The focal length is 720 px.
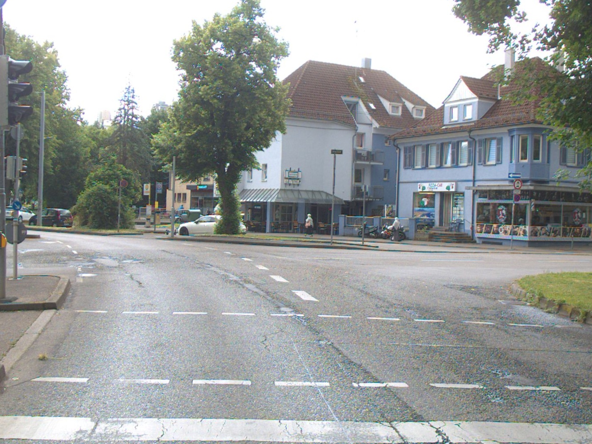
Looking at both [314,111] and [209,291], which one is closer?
[209,291]

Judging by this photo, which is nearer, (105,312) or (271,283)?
(105,312)

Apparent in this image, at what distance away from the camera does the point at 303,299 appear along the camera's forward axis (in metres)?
12.2

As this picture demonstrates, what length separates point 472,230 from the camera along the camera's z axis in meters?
48.1

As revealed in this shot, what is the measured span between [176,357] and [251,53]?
1153 inches

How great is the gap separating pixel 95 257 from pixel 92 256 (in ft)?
1.47

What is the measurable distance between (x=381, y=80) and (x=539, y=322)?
57.2 m

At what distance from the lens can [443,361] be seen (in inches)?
293

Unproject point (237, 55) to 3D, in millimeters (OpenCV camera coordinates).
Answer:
(-2883, -7883, 35385)

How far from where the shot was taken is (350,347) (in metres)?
8.06

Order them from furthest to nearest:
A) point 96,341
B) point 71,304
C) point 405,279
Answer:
point 405,279
point 71,304
point 96,341

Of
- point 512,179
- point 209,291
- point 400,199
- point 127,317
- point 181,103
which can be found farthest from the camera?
point 400,199

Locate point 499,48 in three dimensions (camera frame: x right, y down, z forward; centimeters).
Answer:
(528, -430, 1870)

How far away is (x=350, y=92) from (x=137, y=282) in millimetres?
49932

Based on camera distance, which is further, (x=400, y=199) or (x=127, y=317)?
(x=400, y=199)

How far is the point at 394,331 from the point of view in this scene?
366 inches

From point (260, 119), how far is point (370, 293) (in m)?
26.0

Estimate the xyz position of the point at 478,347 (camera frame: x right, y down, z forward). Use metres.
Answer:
(2.13, 1.39, 8.43)

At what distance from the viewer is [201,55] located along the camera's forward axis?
37010 mm

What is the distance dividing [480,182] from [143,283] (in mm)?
36796

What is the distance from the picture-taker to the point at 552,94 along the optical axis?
15.4 m

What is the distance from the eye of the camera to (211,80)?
109 ft

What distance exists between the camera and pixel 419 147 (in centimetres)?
5345
